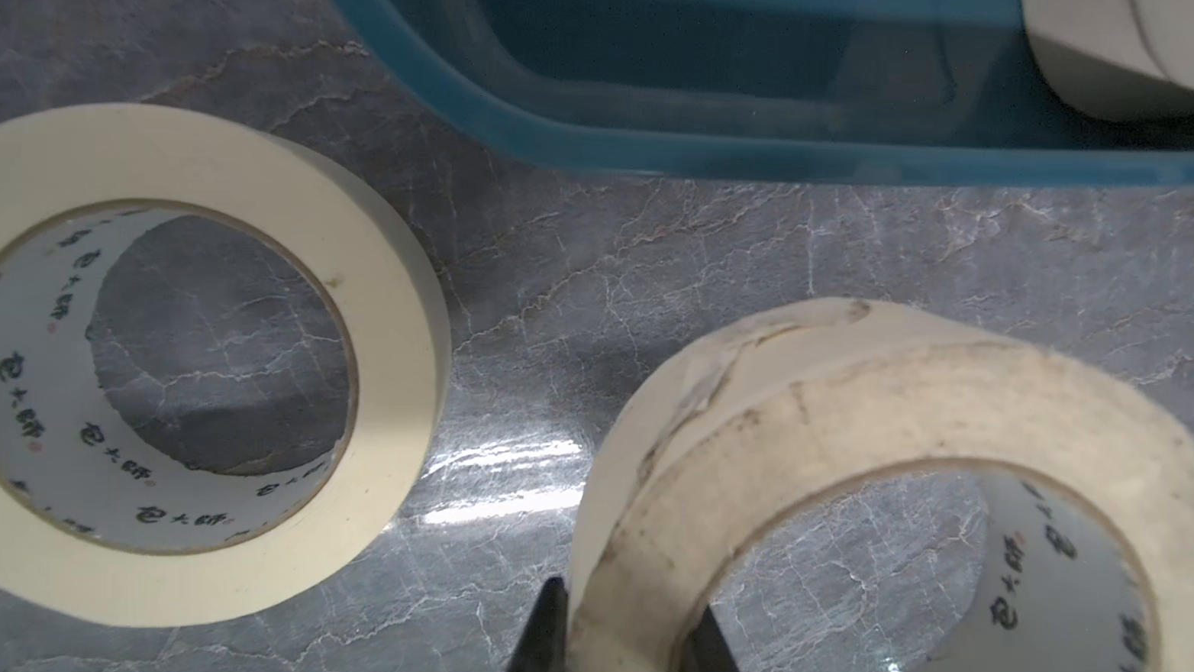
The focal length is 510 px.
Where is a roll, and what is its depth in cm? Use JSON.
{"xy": [20, 473], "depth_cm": 11.7}
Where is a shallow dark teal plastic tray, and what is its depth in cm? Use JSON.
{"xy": [769, 22], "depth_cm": 16.7}
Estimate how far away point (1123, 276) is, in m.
0.224
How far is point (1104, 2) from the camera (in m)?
0.166
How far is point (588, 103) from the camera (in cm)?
15.8
